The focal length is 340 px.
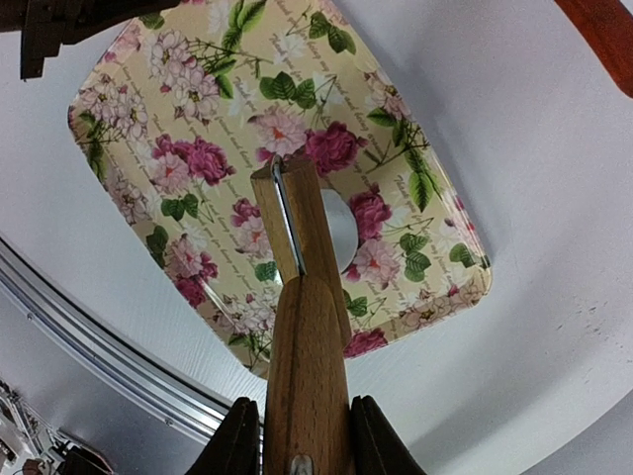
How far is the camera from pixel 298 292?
0.423ft

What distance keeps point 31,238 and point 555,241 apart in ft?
1.681

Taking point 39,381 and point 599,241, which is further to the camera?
point 39,381

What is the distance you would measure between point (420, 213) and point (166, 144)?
0.181 m

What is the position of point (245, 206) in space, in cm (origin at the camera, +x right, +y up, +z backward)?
(-4.3, 2.2, -23.0)

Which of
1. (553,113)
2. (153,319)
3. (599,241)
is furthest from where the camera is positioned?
(153,319)

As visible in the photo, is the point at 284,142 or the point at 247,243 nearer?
the point at 284,142

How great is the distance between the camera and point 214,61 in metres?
0.195

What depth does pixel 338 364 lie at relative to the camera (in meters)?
0.102

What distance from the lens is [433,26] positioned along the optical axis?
0.538 feet

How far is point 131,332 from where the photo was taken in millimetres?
323

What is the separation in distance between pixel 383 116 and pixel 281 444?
176mm

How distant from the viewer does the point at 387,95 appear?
0.184 meters

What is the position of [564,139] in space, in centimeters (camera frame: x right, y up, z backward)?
(16.3, 6.3, -17.0)

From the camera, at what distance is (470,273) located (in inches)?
8.51

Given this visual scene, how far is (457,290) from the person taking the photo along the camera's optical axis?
0.731 ft

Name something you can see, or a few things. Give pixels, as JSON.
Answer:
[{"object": "red handle", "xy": [603, 30]}]

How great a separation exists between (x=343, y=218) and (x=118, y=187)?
182mm
